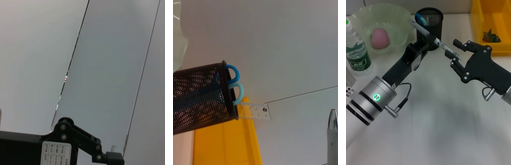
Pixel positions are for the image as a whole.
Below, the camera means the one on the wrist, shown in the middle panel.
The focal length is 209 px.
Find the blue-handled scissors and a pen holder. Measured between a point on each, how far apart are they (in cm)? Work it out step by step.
Blue-handled scissors: at (235, 84), depth ≈ 25.4 cm
Pen holder: at (197, 103), depth ≈ 24.3 cm
Difference in the image plane ≈ 4.7 cm
Depth difference = 25.4 - 24.3 = 1.1 cm
Total distance = sqrt(difference in the image plane^2 + depth difference^2) = sqrt(4.7^2 + 1.1^2) = 4.8 cm
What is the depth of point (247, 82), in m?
0.46
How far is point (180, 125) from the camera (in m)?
0.25
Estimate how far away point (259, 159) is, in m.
0.36
